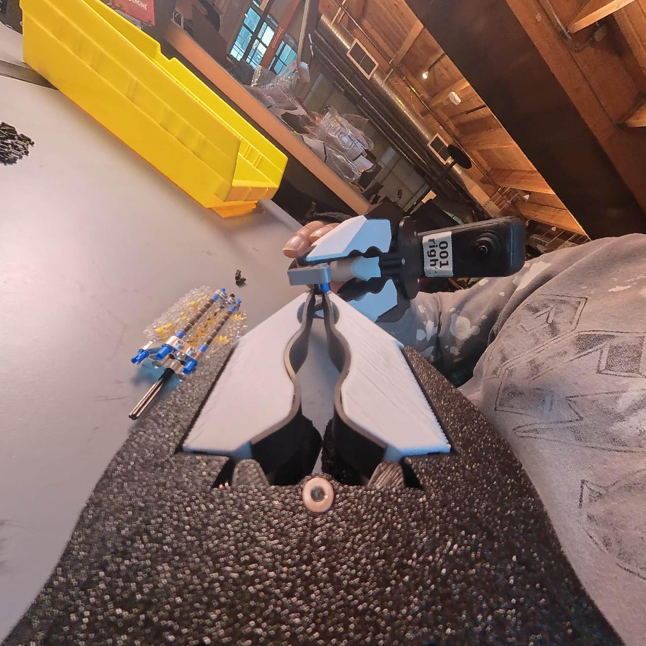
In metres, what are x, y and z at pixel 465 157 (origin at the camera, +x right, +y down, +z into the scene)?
(1.765, -2.039, 3.349)

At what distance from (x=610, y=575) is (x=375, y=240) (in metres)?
0.247

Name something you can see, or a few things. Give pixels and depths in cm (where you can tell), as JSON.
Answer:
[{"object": "small blue pin", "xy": [324, 288]}, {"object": "grey block", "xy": [307, 275], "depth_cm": 14.4}, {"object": "desk", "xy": [70, 244], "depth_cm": 19.1}]

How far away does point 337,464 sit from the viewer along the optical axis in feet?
0.618

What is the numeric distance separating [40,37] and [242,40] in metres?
5.537

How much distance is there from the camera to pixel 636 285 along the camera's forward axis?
0.246 metres

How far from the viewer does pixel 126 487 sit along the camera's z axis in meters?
0.057

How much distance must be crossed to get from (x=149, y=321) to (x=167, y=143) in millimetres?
279

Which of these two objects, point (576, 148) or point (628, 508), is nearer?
point (628, 508)

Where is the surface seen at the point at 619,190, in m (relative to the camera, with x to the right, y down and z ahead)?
(3.587, -1.603, 3.274)

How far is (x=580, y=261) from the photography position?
296mm

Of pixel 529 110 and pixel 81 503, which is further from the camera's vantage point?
pixel 529 110

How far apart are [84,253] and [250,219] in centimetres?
30.3

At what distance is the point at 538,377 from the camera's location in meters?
0.249

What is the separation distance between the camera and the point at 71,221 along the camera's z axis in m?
0.207

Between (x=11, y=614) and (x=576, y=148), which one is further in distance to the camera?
(x=576, y=148)

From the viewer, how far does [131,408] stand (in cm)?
14.5

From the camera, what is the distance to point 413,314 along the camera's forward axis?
39.3 cm
